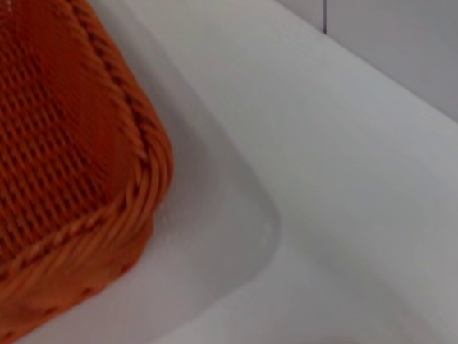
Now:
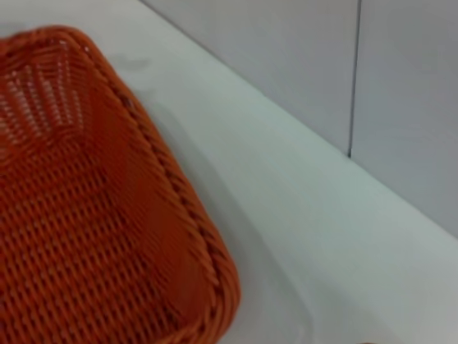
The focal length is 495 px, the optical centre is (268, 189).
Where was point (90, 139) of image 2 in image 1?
[21, 23]
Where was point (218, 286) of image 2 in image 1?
[145, 160]
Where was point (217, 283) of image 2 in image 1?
[144, 157]
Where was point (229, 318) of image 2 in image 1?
[158, 195]
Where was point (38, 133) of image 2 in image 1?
out of view
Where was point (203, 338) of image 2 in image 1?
[123, 219]
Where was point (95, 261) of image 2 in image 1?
[28, 158]
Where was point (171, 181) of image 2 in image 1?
[93, 44]
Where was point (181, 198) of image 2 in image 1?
[105, 63]
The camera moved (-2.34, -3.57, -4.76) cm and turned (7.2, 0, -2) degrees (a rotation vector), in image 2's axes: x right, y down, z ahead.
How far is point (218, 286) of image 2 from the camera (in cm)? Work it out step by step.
In image 1: (145, 160)
Lens distortion: small
Corrected for the turn = (145, 160) rotated by (-7.2, 0, 2) degrees = (145, 218)
Disparity in x = 145 - 218 = -73 px
Pixels from centre = 145 - 268 = -123 px
Depth = (focal length * move right - pixels from centre * move ahead) / disparity = (495 * (-2.34) - (-123) * (-4.76)) / (-73) = (-1158.3 - 585.48) / (-73) = -1743.78 / (-73) = 23.9 cm
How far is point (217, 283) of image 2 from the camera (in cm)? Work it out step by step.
In image 1: (144, 157)
Lens distortion: small
Corrected for the turn = (144, 157) rotated by (-7.2, 0, 2) degrees = (144, 215)
Disparity in x = 144 - 217 = -73 px
Pixels from centre = 144 - 268 = -124 px
Depth = (focal length * move right - pixels from centre * move ahead) / disparity = (495 * (-2.34) - (-124) * (-4.76)) / (-73) = (-1158.3 - 590.24) / (-73) = -1748.54 / (-73) = 24.0 cm
